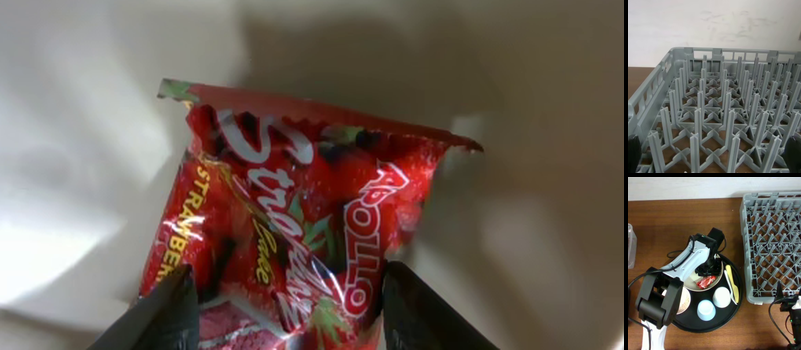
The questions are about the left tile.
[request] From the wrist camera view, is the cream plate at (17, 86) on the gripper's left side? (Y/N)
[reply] Y
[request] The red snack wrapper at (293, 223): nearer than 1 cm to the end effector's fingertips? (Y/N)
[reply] N
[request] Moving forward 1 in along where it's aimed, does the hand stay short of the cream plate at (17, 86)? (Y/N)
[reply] N
